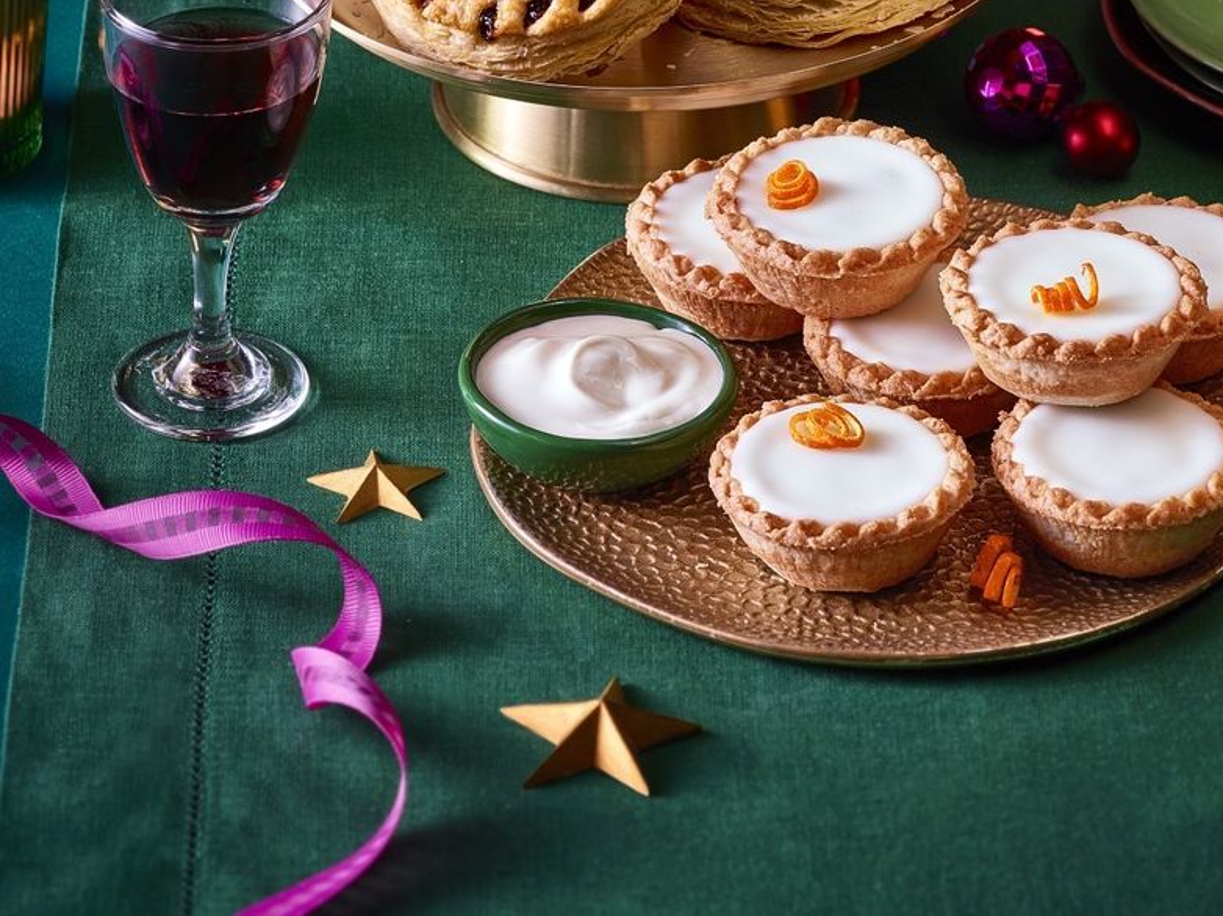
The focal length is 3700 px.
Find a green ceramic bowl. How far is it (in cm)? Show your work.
Pixel: (581, 450)
Edge pixels: (465, 399), (721, 424)
Apparent span = √((721 - 465)² + (424 - 399)²) = 257 px
Actual span ≈ 6.7 cm
Depth = focal length × actual span / apparent span = 3700 × 6.7 / 257 = 96.5 cm
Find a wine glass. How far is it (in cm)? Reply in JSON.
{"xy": [213, 150], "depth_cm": 97.0}
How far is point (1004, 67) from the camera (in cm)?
111.7
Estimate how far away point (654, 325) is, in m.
0.995
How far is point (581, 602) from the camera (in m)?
0.945
